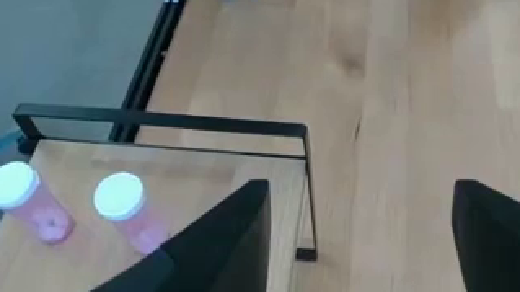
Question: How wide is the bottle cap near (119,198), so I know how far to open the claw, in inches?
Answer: 1.1 inches

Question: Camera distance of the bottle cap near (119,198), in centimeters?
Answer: 28.3 centimeters

